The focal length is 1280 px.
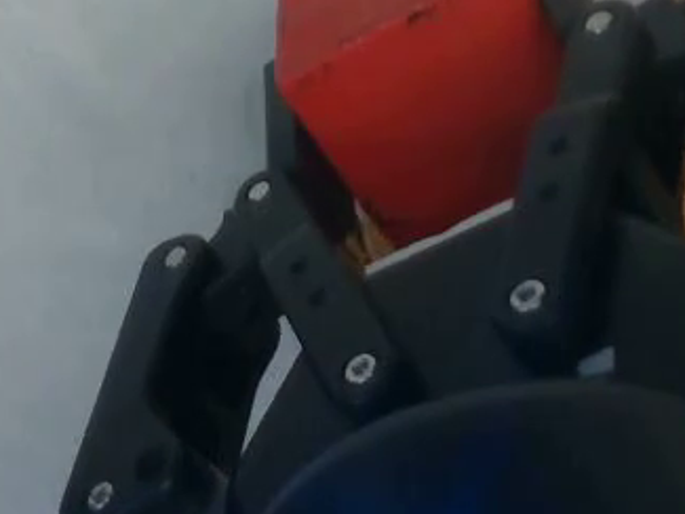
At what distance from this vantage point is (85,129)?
425 millimetres

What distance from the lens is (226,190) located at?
435 mm

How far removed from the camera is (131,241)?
0.451 metres

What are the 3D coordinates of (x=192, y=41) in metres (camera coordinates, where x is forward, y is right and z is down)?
(0.403, -0.048, -0.069)

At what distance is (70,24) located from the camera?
402 mm

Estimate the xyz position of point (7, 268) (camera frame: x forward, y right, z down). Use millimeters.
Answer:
(461, -122, 4)

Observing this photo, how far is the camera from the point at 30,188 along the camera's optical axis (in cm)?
44.0

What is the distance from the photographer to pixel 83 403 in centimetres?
49.8

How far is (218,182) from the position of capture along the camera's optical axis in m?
0.434

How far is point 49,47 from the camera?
408 millimetres

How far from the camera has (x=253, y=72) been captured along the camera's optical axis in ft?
1.343
